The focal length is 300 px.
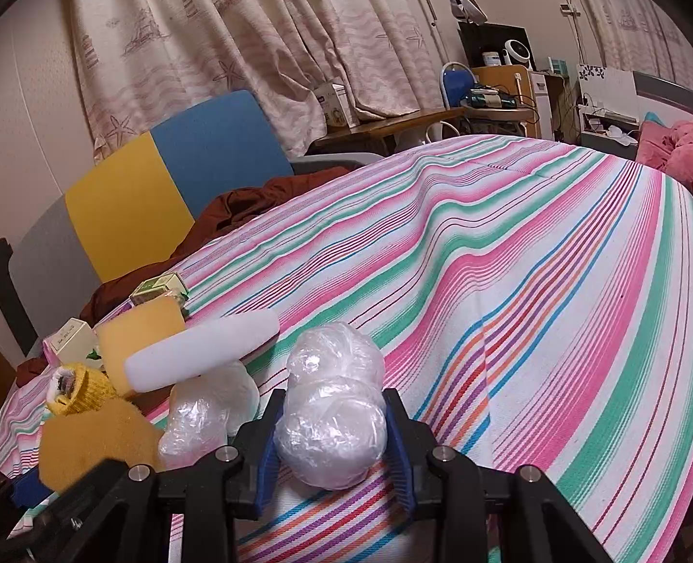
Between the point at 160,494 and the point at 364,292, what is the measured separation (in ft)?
0.562

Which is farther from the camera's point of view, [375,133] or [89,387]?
[375,133]

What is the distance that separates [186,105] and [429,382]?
50.34 inches

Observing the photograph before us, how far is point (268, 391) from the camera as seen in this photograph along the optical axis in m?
0.154

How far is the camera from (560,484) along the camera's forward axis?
67 millimetres

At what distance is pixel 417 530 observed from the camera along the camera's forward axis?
73mm

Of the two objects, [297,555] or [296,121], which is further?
[296,121]

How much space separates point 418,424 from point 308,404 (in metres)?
0.037

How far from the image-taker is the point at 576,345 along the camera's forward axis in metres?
0.112

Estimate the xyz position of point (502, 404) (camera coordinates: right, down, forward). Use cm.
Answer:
(6.5, 4.9, 10.4)

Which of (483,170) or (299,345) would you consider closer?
(299,345)

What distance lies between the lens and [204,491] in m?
0.053

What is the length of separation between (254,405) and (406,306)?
0.104 metres

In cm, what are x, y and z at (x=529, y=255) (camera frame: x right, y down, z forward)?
(12.7, -2.2, 18.0)

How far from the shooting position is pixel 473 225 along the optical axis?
22.9cm

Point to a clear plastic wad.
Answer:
(212, 413)

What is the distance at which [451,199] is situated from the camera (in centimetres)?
26.0

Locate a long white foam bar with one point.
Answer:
(205,355)

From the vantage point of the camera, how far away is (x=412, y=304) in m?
0.177
